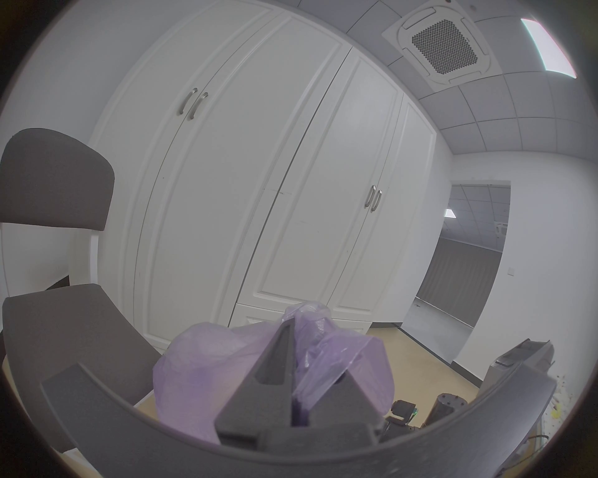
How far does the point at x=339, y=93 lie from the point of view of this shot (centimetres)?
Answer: 52.6
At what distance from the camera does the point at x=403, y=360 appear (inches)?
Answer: 47.4
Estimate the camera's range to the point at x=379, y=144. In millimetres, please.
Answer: 638
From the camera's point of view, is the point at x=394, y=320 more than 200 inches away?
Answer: nope
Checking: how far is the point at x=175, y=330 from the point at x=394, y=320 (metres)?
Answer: 2.492
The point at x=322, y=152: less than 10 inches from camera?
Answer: nope
